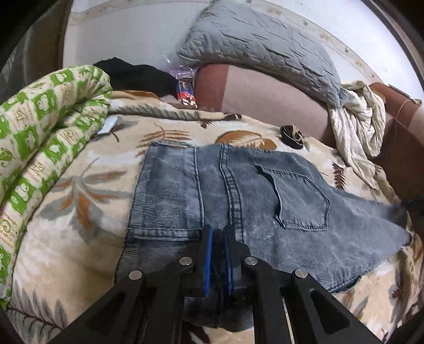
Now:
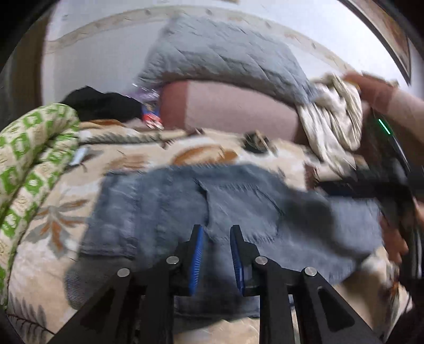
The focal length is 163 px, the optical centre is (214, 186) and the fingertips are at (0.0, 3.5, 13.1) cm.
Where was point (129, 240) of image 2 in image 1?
[196, 221]
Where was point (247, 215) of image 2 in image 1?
[302, 203]
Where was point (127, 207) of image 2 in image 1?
[186, 181]
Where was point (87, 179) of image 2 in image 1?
[120, 150]
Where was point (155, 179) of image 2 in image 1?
[210, 155]
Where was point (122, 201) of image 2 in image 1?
[179, 175]
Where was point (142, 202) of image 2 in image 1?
[202, 177]
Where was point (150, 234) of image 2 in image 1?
[221, 214]
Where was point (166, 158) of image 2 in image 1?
[208, 138]
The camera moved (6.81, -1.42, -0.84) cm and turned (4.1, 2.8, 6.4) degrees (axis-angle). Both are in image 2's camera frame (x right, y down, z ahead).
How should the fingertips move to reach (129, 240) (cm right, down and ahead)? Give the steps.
In image 1: (196, 221)
Lens distortion: too large to triangulate
Depth by eye ≈ 14.3 cm
Right of the camera ≈ -8.6 cm
Down from the camera ≈ 5.5 cm
From the fingertips = (right, down, depth) − fingertips = (-8.6, 5.5, 14.3) − (0.0, 3.5, 13.1) = (-8.6, 2.0, 1.2) cm
If I closed now, would that point be between the fingertips? no
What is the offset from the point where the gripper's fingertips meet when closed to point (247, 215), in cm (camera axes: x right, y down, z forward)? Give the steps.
In image 1: (302, 203)
Lens distortion: too large to triangulate
Depth by eye ≈ 21.4 cm
Right of the camera ≈ 4.4 cm
Down from the camera ≈ 4.0 cm
From the fingertips = (right, down, depth) − fingertips = (4.4, 4.0, 21.4) − (0.0, 3.5, 13.1) = (4.4, 0.5, 8.3) cm
If I closed now, would that point be between the fingertips? no
